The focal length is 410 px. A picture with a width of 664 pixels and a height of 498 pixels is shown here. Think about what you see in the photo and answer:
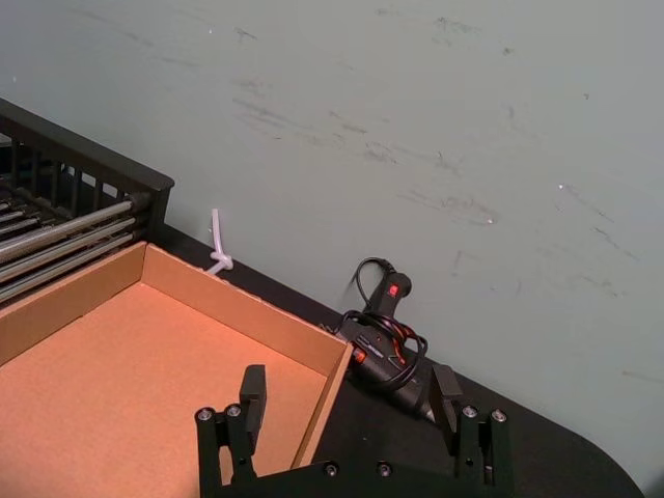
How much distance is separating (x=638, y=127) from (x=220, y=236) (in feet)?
1.301

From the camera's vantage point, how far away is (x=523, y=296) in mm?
387

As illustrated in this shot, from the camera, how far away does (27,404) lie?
9.27 inches

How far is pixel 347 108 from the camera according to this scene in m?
0.367

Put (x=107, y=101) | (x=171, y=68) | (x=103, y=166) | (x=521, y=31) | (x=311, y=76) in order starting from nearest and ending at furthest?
(x=521, y=31), (x=103, y=166), (x=311, y=76), (x=171, y=68), (x=107, y=101)

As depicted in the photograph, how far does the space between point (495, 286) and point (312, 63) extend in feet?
0.876

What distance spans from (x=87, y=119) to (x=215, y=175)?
172 mm

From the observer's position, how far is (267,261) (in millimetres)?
448

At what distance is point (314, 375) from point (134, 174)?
226mm

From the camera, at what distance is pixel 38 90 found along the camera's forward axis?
1.538 ft

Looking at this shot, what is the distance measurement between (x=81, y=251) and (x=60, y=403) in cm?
10.8

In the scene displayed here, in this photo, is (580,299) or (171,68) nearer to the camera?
(580,299)

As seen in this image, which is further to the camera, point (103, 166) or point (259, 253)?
point (259, 253)

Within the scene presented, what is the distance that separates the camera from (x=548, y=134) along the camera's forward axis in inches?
13.07

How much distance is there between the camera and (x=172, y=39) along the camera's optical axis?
0.396 m

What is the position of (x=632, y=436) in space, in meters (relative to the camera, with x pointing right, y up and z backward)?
(0.302, -0.184, -0.411)

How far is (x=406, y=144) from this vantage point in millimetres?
364

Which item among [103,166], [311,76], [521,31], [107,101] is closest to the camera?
[521,31]

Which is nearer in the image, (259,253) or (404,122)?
(404,122)

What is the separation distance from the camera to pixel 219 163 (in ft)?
1.393

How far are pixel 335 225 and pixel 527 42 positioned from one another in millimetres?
223

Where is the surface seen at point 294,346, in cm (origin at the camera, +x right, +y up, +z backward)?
(-3.4, -7.6, -34.0)

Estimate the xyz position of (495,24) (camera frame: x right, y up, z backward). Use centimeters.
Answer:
(12.5, 18.0, -31.5)
